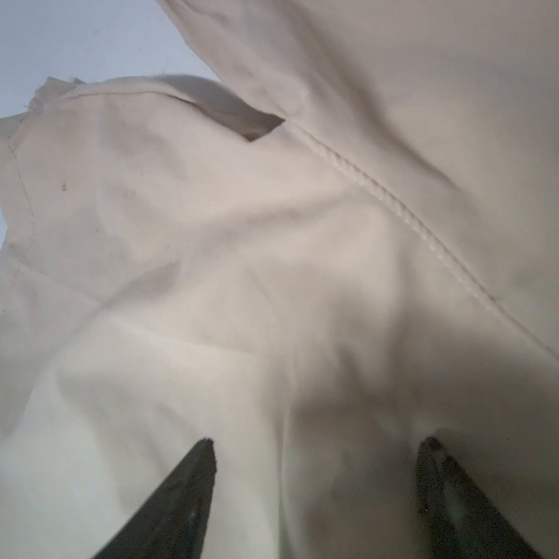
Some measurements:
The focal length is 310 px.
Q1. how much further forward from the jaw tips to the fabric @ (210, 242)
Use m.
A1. 0.062 m

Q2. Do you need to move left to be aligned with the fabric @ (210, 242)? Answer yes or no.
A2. Yes

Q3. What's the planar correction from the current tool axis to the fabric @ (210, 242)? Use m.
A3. 0.043 m left; 0.040 m up

